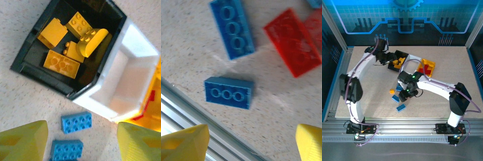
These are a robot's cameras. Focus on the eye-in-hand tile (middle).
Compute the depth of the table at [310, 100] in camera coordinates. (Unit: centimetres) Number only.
16.4
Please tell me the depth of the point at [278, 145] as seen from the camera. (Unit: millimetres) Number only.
205
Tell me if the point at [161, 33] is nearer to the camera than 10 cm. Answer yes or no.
No.
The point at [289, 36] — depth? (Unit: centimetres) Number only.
12.7
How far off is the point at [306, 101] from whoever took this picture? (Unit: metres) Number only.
0.166
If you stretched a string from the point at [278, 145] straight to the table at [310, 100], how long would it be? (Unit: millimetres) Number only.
94
